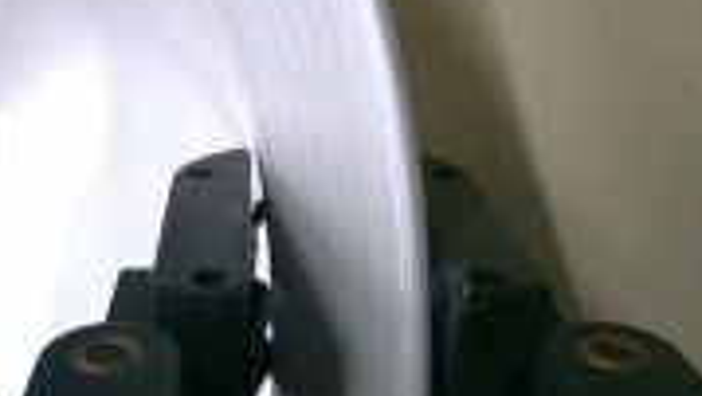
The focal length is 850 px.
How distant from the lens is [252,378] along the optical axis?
0.086 metres

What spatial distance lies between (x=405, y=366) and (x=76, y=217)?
0.463ft

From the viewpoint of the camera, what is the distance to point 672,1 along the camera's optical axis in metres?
0.098

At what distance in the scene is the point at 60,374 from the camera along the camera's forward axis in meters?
0.070

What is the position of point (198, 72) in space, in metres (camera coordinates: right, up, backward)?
(-0.029, 0.023, -0.160)

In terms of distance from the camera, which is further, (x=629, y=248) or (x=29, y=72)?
(x=29, y=72)

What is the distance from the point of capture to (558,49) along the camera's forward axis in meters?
0.108

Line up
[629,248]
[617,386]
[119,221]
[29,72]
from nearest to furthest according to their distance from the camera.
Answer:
1. [617,386]
2. [629,248]
3. [119,221]
4. [29,72]

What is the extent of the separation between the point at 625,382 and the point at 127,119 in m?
0.136

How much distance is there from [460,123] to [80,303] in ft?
0.365

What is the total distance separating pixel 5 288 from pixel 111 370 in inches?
6.22

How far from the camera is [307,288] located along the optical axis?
0.092 metres

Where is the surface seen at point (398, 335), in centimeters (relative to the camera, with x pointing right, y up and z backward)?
(0.4, -1.2, -7.5)

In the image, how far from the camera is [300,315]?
94 mm

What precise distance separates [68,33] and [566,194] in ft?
0.434

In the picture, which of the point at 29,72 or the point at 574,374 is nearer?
the point at 574,374

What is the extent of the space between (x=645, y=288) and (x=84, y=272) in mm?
133

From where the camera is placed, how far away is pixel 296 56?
92mm

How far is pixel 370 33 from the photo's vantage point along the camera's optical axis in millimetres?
75

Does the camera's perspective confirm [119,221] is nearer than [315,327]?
No

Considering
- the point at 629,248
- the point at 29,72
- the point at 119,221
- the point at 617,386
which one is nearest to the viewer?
the point at 617,386

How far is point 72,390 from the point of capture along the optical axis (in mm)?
68

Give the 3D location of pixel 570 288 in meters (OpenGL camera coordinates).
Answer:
(0.025, -0.011, -0.103)
